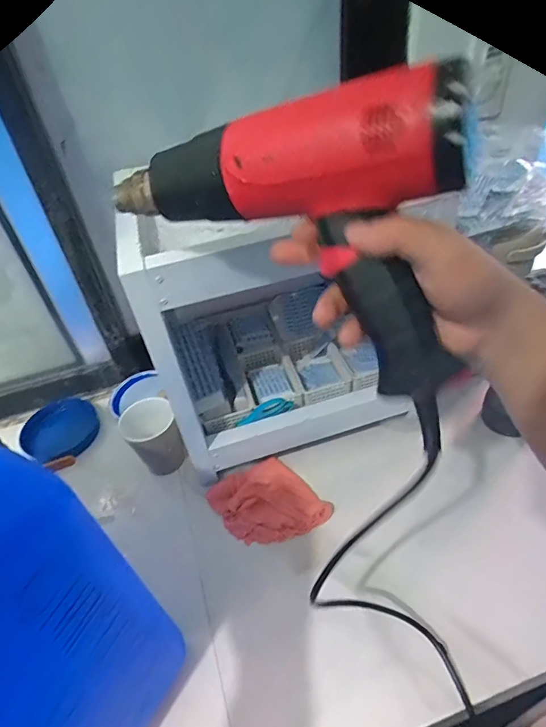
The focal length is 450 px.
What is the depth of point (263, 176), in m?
0.28
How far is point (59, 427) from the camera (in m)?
0.76
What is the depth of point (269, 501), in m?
0.61
